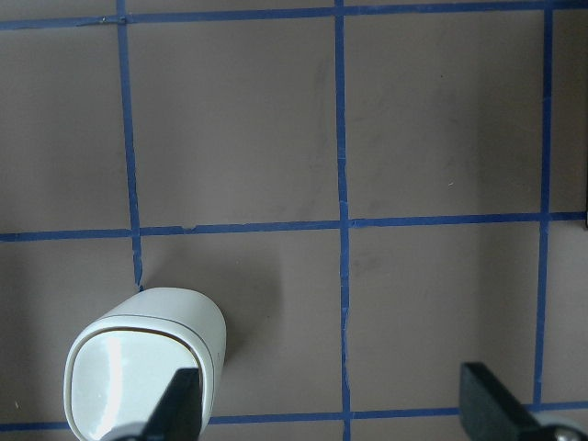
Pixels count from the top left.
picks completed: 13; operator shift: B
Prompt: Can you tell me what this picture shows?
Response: A smooth white object with rounded edges sits on a grey-brown surface marked with a grid of blue lines, with dark gripper fingers at the bottom edge.

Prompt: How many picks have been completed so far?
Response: 13 picks have been completed.

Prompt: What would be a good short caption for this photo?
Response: White rounded object on a blue-lined grid

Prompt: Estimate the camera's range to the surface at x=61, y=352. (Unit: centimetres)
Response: around 52.4 centimetres

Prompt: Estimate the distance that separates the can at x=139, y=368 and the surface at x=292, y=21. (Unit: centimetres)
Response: around 39.5 centimetres

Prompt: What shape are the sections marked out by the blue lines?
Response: Roughly rectangular

